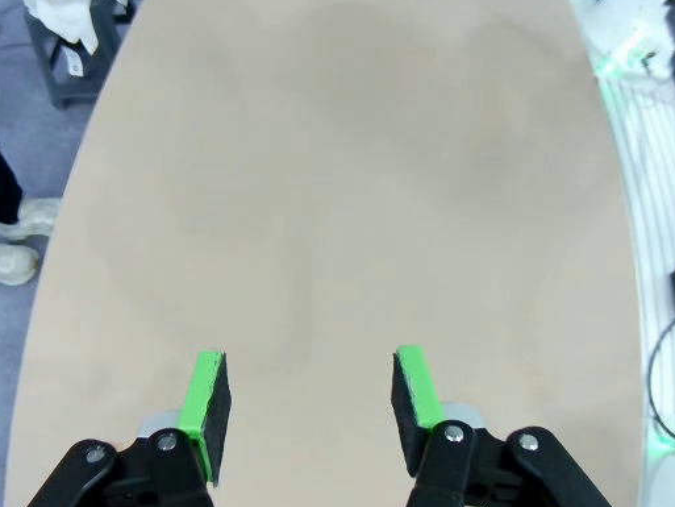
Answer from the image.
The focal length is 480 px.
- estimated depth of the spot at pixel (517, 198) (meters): 0.467
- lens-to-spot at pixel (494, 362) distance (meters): 0.406
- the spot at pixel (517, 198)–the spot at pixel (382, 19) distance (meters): 0.269
